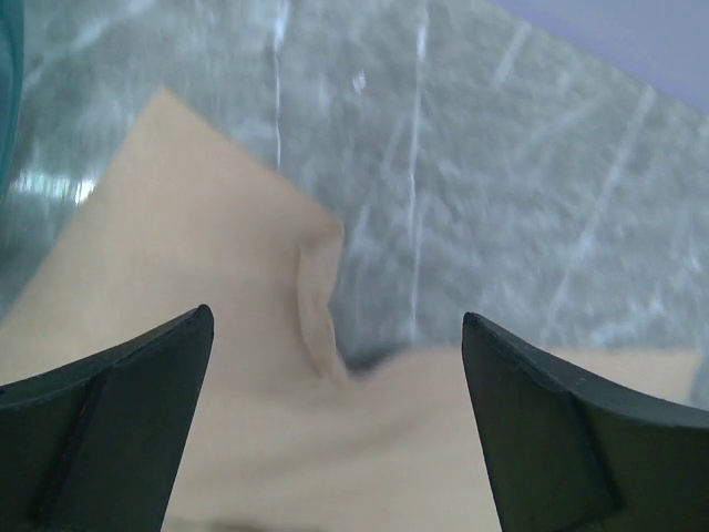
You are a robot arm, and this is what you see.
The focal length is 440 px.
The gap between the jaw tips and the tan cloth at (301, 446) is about 19.0 cm.
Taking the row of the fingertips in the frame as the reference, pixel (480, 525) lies below it.
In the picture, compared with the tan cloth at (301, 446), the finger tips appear higher.
